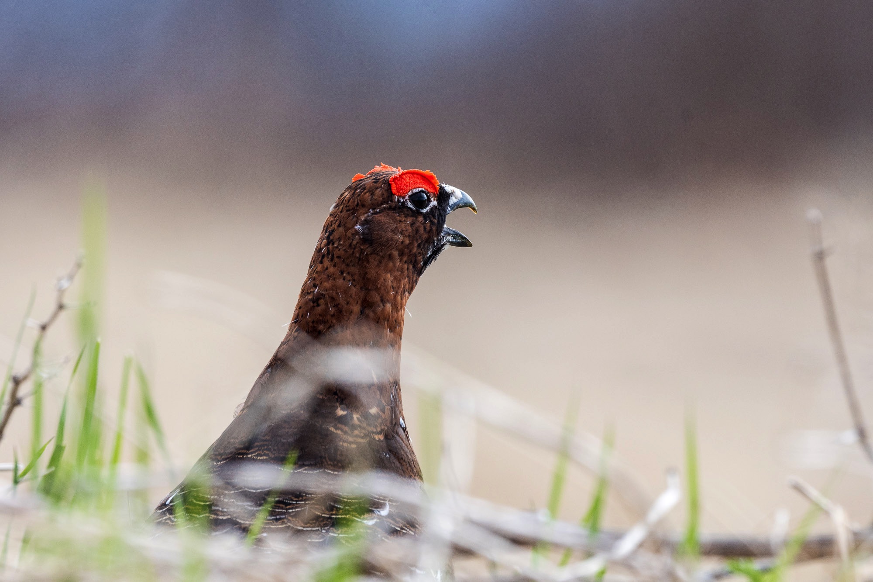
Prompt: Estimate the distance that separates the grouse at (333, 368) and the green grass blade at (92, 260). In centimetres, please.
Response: Looks like 12.0 cm.

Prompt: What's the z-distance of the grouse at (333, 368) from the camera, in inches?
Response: Looks like 18.9 in.

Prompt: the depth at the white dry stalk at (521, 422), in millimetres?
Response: Close to 359 mm.

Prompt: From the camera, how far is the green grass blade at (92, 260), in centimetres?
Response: It's 41.4 cm away.

